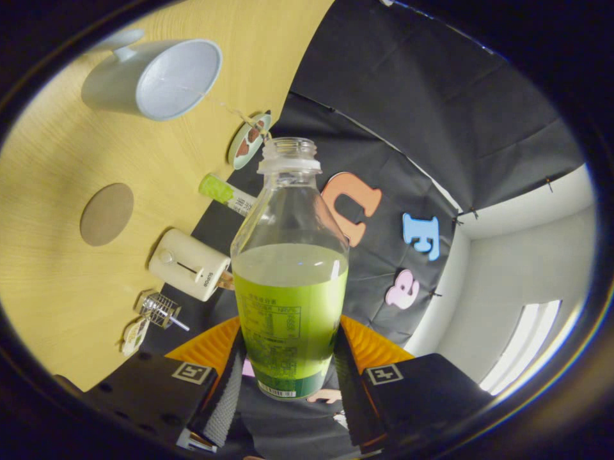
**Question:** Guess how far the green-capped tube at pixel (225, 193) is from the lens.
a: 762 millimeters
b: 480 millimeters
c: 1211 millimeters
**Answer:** b

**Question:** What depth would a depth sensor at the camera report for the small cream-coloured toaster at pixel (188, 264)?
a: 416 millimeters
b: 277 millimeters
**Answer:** a

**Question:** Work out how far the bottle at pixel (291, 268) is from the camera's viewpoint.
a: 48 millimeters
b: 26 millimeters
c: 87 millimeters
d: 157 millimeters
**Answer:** c

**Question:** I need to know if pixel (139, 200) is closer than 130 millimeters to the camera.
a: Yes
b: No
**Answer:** b

